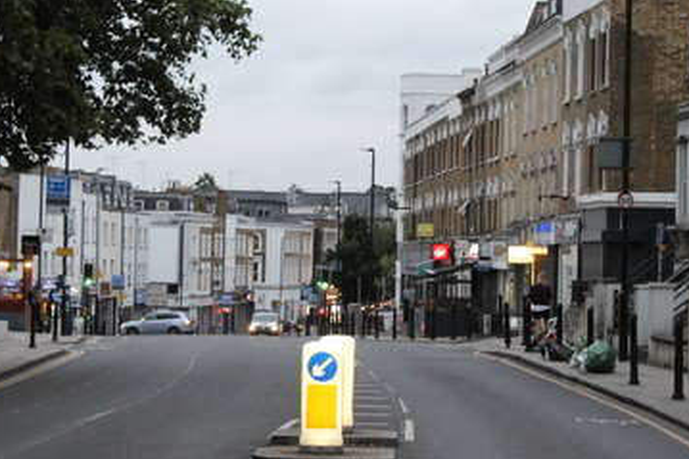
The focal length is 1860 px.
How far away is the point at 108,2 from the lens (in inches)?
1409

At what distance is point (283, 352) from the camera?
4788 cm

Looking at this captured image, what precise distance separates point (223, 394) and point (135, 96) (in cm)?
989

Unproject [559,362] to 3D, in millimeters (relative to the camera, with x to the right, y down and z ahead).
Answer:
(4687, 2888, 40574)

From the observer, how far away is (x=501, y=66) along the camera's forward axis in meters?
78.2

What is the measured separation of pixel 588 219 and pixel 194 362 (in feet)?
74.8

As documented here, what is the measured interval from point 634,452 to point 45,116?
16.1 meters

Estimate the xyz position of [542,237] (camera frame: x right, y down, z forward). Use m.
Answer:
(6.53, 0.25, 61.39)

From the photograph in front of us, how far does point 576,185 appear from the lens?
6308 centimetres

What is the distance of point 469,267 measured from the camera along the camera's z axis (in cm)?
7857

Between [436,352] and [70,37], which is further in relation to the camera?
[436,352]

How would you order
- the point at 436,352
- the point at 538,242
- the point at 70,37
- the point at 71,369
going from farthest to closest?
the point at 538,242
the point at 436,352
the point at 71,369
the point at 70,37

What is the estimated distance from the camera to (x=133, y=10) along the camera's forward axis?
36.4m

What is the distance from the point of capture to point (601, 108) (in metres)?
59.5

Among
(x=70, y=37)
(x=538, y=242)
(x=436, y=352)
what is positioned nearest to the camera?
(x=70, y=37)

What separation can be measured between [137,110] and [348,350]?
19.9m

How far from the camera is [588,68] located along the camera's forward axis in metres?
62.4

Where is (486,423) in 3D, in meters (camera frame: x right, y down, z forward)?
(1.82, 2.49, 23.90)

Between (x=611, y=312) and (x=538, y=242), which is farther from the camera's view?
(x=538, y=242)

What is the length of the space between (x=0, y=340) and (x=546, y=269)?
74.2 ft

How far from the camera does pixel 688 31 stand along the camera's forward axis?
59.3m

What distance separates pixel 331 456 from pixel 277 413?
7.53m

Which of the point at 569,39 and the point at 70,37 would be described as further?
the point at 569,39
